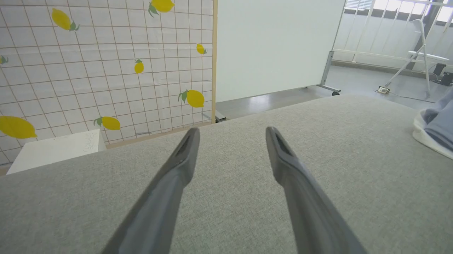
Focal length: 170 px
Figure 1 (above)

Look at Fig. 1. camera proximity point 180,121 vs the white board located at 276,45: Point 180,121.
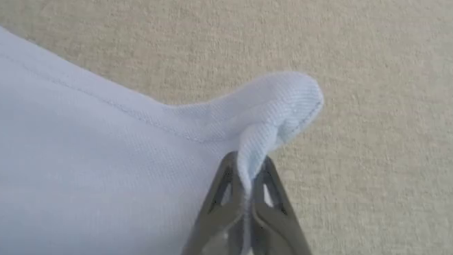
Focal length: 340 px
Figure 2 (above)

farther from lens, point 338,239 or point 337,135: Point 337,135.
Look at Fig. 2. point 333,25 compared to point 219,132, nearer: Point 219,132.
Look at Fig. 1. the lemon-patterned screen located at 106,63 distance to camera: 56 cm.
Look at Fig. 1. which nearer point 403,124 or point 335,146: Point 335,146.
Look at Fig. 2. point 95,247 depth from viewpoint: 13 cm.
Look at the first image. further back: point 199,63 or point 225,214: Point 199,63.
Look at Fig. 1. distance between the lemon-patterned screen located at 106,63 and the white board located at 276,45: 95 cm.
